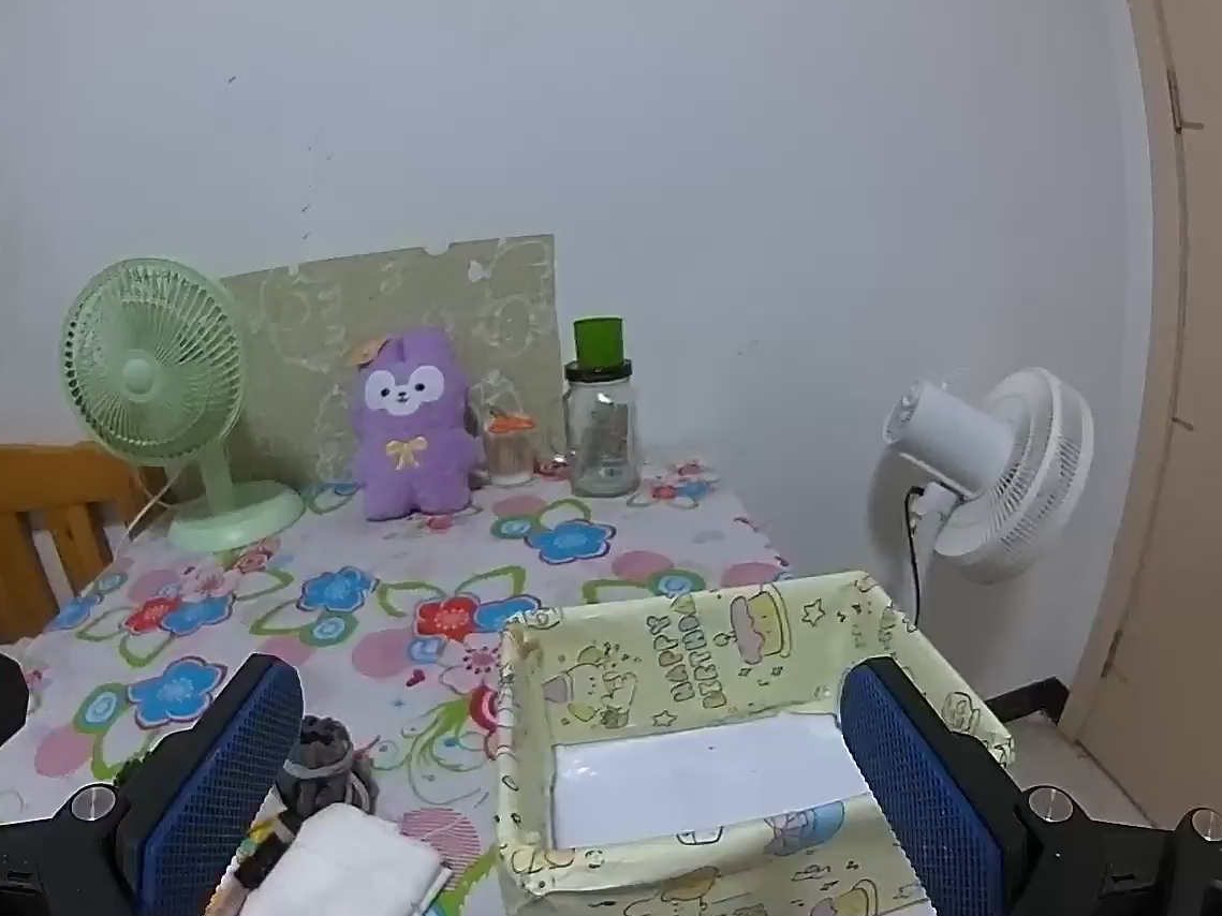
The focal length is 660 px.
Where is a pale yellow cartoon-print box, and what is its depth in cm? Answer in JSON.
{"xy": [649, 666], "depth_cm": 33.2}
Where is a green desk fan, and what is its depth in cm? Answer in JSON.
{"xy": [155, 366], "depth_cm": 53.6}
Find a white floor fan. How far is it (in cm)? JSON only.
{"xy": [1006, 462], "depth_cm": 67.7}
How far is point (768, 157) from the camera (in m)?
0.74
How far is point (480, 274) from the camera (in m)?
0.77
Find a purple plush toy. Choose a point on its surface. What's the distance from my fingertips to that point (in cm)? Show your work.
Where the fingertips would meet: pixel (574, 657), depth: about 12.9 cm
Purple plush toy: pixel (416, 453), depth: about 69.0 cm
Ahead = object depth - fingertip depth = 69.0 - 12.9 = 56.1 cm
Right of the fingertips: about -16.3 cm
Down from the fingertips: about -6.0 cm
Total distance = sqrt(ahead^2 + right^2 + down^2) = sqrt(56.1^2 + (-16.3)^2 + (-6.0)^2) = 58.7 cm
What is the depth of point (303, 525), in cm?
70.7
